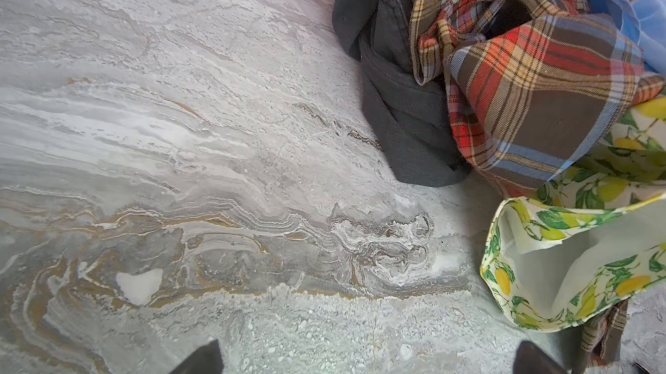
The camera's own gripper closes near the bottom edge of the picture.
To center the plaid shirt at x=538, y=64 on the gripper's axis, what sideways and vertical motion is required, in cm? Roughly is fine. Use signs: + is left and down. -12, -6
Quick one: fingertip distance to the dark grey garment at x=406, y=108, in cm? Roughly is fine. 21
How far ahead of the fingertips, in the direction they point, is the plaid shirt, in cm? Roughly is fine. 16
